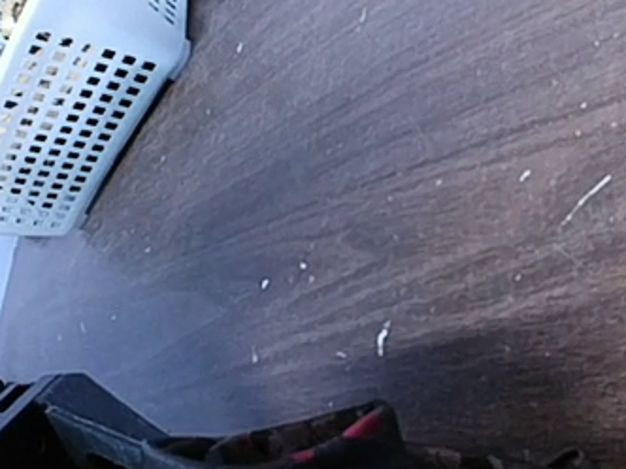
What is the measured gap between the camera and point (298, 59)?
0.257 metres

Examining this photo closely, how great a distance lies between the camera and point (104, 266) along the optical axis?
1.278ft

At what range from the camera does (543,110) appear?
0.142m

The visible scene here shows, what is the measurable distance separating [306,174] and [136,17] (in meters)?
0.201

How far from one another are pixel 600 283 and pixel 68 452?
164 mm

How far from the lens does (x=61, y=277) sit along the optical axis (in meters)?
0.486

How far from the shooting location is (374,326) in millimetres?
166

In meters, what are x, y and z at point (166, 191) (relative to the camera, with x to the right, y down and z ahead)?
(-0.077, -0.023, 0.333)

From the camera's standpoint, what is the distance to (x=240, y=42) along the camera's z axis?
32.2 centimetres

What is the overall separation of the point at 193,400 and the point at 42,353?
11.54 inches

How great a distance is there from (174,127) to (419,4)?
0.648 ft

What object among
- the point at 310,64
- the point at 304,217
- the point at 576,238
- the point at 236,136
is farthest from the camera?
the point at 236,136

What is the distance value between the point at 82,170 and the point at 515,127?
0.344 meters

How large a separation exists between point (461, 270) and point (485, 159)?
29 mm

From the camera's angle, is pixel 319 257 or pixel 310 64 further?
pixel 310 64

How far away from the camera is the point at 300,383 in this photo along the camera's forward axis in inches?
7.23

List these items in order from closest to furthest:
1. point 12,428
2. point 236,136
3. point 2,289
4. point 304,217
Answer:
point 12,428
point 304,217
point 236,136
point 2,289

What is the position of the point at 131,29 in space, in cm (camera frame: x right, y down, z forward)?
(-10.7, -11.9, 35.2)

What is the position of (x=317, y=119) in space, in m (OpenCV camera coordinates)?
(0.001, -0.041, 0.226)

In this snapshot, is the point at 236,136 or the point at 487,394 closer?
the point at 487,394

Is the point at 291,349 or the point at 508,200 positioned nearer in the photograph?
the point at 508,200

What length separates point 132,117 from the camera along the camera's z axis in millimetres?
401

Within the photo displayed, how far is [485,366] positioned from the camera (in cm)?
13.2
